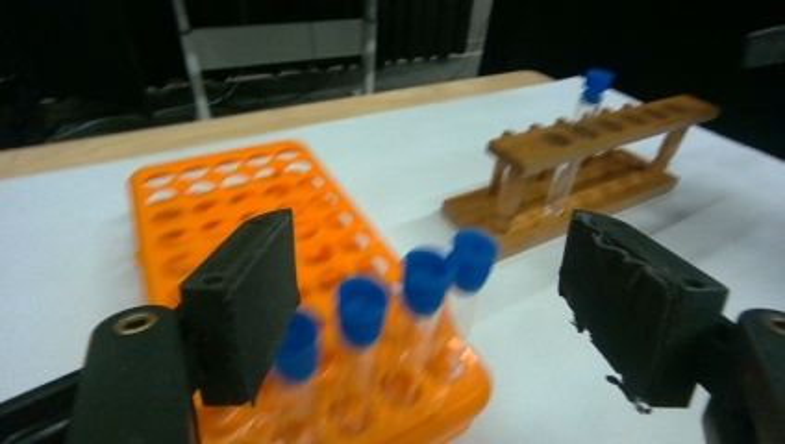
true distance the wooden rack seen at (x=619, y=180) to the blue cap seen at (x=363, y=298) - 14 inches.
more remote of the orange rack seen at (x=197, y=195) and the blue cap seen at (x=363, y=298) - The orange rack.
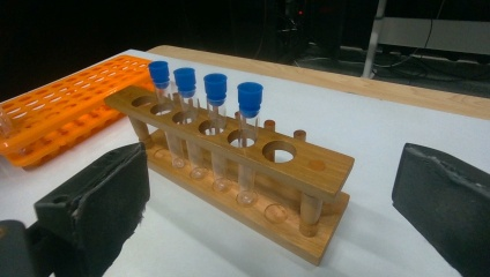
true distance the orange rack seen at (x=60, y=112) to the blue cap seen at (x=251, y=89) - 11 inches.
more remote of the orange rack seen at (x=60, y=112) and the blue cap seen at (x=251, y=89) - The orange rack.
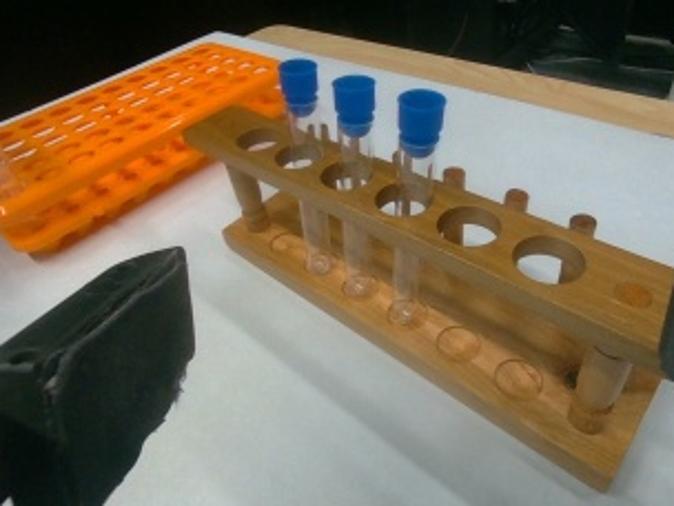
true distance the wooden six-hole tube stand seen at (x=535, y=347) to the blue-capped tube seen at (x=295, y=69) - 6 inches.
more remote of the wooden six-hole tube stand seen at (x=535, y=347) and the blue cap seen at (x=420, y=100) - The wooden six-hole tube stand.
